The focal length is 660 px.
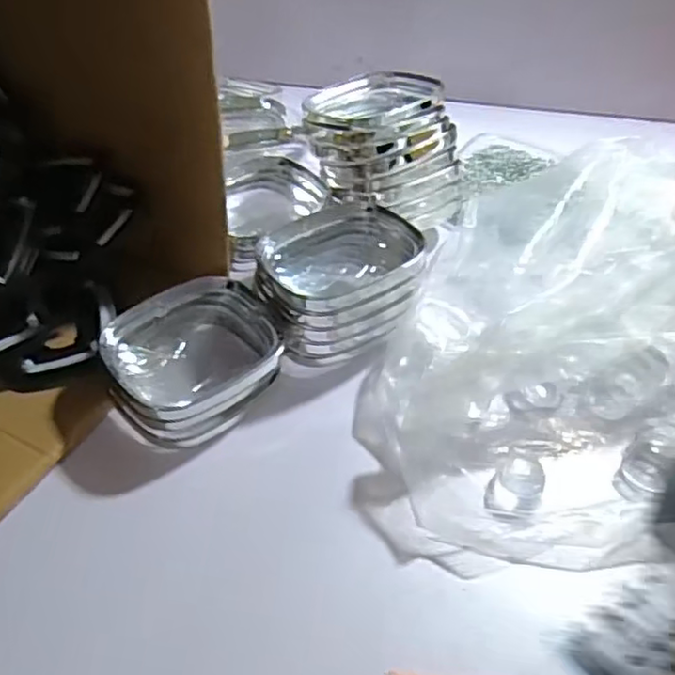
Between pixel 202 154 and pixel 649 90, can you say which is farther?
pixel 649 90

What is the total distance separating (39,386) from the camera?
0.474 meters

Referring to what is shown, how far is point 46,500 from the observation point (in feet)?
1.380

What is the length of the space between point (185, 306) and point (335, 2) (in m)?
0.483

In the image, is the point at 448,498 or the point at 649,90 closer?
the point at 448,498

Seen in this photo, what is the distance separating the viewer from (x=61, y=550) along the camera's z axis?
409 mm

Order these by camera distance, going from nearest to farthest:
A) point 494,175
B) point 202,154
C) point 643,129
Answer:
1. point 202,154
2. point 494,175
3. point 643,129

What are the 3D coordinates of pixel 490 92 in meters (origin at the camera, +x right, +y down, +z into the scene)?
(0.192, -0.308, 0.829)

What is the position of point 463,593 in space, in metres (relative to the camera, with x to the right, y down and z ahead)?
(0.076, 0.153, 0.394)

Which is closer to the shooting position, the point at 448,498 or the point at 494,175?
the point at 448,498

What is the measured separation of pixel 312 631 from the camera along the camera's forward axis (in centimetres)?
39.4

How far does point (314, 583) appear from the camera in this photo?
1.337ft

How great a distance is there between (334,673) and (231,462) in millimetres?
148

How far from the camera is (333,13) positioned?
77.9 centimetres

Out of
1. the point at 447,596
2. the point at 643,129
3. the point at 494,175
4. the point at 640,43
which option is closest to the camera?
the point at 447,596

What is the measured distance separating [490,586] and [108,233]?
0.357m

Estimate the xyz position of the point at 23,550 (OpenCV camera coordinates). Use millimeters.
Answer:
(-192, 131, 404)

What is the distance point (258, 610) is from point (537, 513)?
0.188 m

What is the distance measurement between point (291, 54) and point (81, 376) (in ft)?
1.652

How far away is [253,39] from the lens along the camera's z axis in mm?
777

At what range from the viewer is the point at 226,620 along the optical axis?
0.404 meters

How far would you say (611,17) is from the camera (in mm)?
757

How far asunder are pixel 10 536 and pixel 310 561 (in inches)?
7.30
